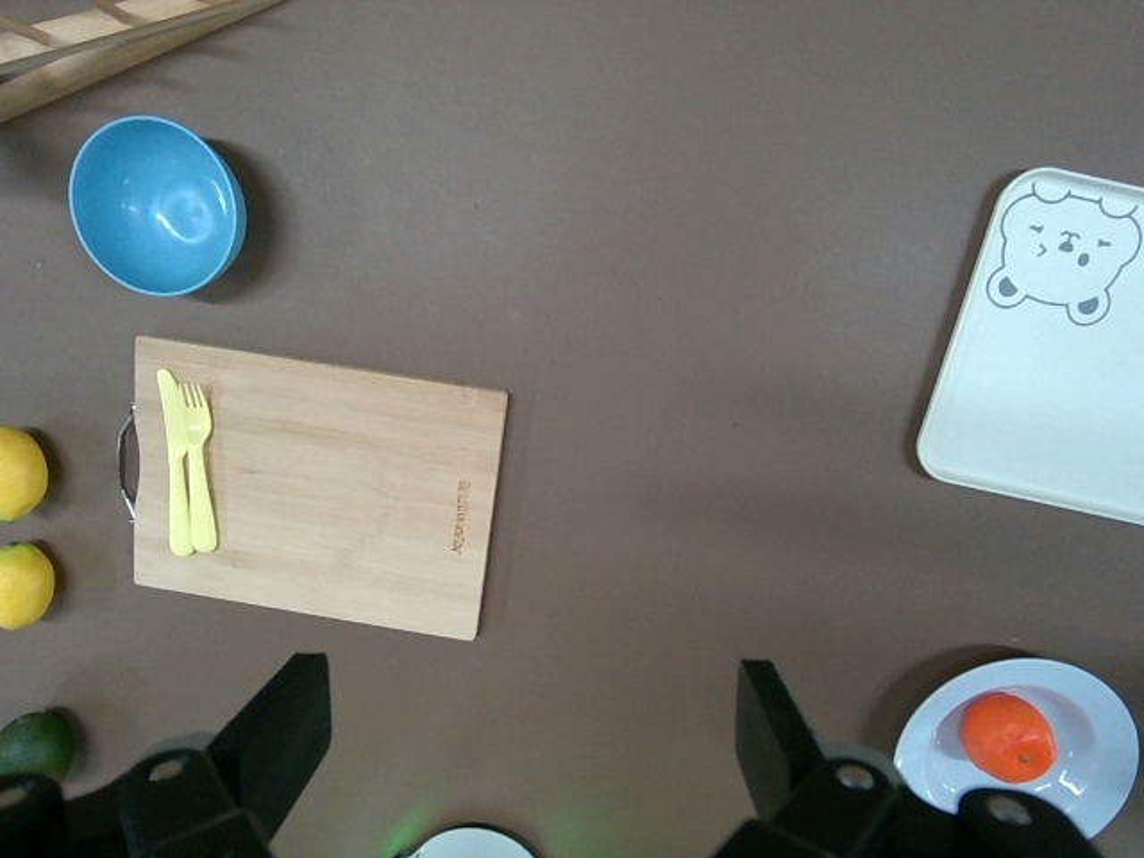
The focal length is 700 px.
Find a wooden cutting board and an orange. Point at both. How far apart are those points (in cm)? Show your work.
Wooden cutting board: pixel (354, 474), depth: about 62.1 cm
Orange: pixel (1007, 733), depth: about 60.2 cm
Gap across the image: about 61.9 cm
Depth gap = 62.1 - 60.2 = 1.9 cm
Straight-line distance = sqrt(gap across the image^2 + depth gap^2) = sqrt(61.9^2 + 1.9^2) = 61.9 cm
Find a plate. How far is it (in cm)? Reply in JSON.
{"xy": [1091, 778], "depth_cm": 64.4}
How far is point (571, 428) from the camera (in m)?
0.616
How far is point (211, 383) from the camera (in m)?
0.608
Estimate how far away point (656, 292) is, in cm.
58.9
